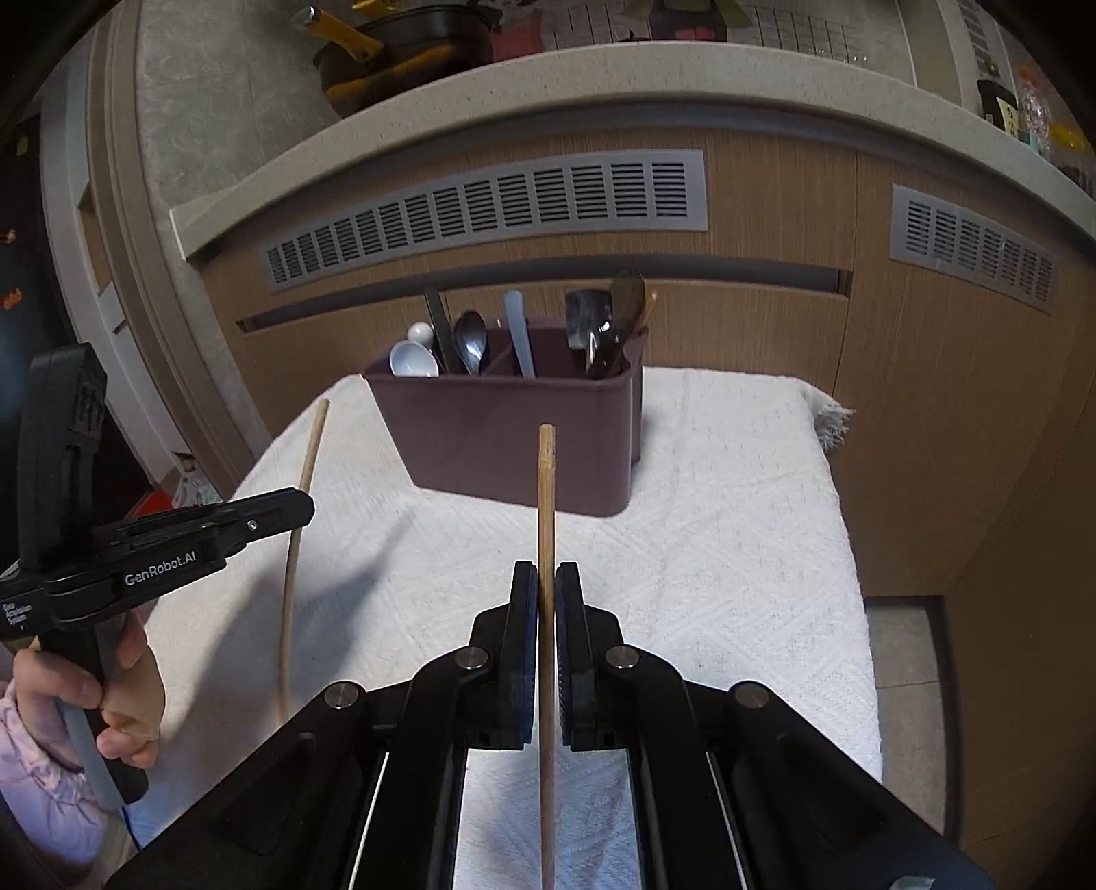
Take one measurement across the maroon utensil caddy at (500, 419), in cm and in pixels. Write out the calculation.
True span ≈ 12.4 cm
Opposite edges: (494, 499), (508, 331)
Span in pixels = sqrt((508 - 494)^2 + (499 - 331)^2) = 169 px
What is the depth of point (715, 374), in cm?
40.7
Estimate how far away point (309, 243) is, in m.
0.436
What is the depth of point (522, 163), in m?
0.330
